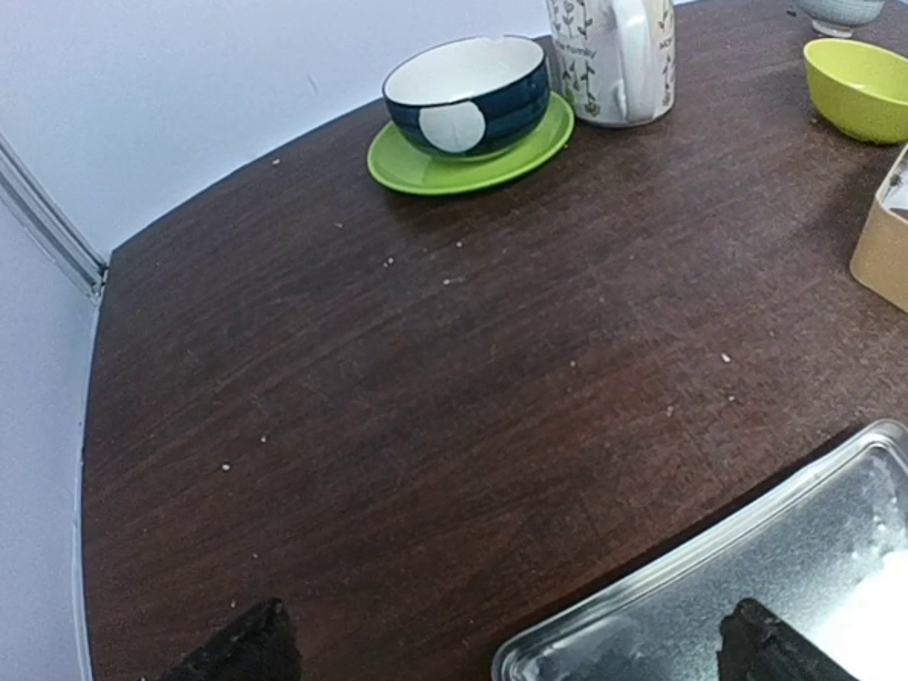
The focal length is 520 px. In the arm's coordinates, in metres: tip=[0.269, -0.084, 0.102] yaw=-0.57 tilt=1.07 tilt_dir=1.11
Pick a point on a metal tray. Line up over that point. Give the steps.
Metal tray: pixel (859, 548)
Where the gripper would land: (557, 661)
Gap right in the picture ~ 0.121 m
Gap up in the picture ~ 0.026 m
Picture right, in the arm's axes = (cos(yaw), sin(yaw)) = (cos(-0.57), sin(-0.57)) = (0.842, -0.540)
Picture up, in the arm's axes = (-sin(yaw), cos(yaw)) = (0.540, 0.842)
Move = gap right * picture right + gap up * picture up = 0.121 * (0.842, -0.540) + 0.026 * (0.540, 0.842) = (0.116, -0.043) m
Goal = tip + move = (0.269, -0.084) + (0.116, -0.043) = (0.385, -0.127) m
Distance to move = sqrt(0.116**2 + (-0.043)**2) = 0.124 m
Lined up before moving (within 0.02 m)? 0.124 >= 0.02, so no
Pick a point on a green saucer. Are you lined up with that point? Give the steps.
Green saucer: pixel (403, 169)
Where the gripper would land: (557, 661)
Gap right in the picture ~ -0.087 m
Gap up in the picture ~ 0.296 m
Picture right, in the arm's axes = (cos(yaw), sin(yaw)) = (cos(-0.57), sin(-0.57)) = (0.842, -0.540)
Picture up, in the arm's axes = (-sin(yaw), cos(yaw)) = (0.540, 0.842)
Move = gap right * picture right + gap up * picture up = -0.087 * (0.842, -0.540) + 0.296 * (0.540, 0.842) = (0.087, 0.296) m
Goal = tip + move = (0.269, -0.084) + (0.087, 0.296) = (0.356, 0.212) m
Distance to move = sqrt(0.087**2 + 0.296**2) = 0.309 m
Lined up (within 0.02 m)? 0.309 >= 0.02, so no
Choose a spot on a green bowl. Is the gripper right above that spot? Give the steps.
Green bowl: pixel (845, 89)
Where the gripper would land: (557, 661)
Gap right in the picture ~ 0.223 m
Gap up in the picture ~ 0.290 m
Picture right, in the arm's axes = (cos(yaw), sin(yaw)) = (cos(-0.57), sin(-0.57)) = (0.842, -0.540)
Picture up, in the arm's axes = (-sin(yaw), cos(yaw)) = (0.540, 0.842)
Move = gap right * picture right + gap up * picture up = 0.223 * (0.842, -0.540) + 0.290 * (0.540, 0.842) = (0.344, 0.124) m
Goal = tip + move = (0.269, -0.084) + (0.344, 0.124) = (0.613, 0.040) m
Distance to move = sqrt(0.344**2 + 0.124**2) = 0.366 m
Lined up (within 0.02 m)? 0.366 >= 0.02, so no
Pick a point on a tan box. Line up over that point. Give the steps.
Tan box: pixel (899, 260)
Where the gripper would land: (557, 661)
Gap right in the picture ~ 0.183 m
Gap up in the picture ~ 0.148 m
Picture right, in the arm's axes = (cos(yaw), sin(yaw)) = (cos(-0.57), sin(-0.57)) = (0.842, -0.540)
Picture up, in the arm's axes = (-sin(yaw), cos(yaw)) = (0.540, 0.842)
Move = gap right * picture right + gap up * picture up = 0.183 * (0.842, -0.540) + 0.148 * (0.540, 0.842) = (0.234, 0.026) m
Goal = tip + move = (0.269, -0.084) + (0.234, 0.026) = (0.503, -0.058) m
Distance to move = sqrt(0.234**2 + 0.026**2) = 0.235 m
Lined up before moving (within 0.02 m)? 0.235 >= 0.02, so no
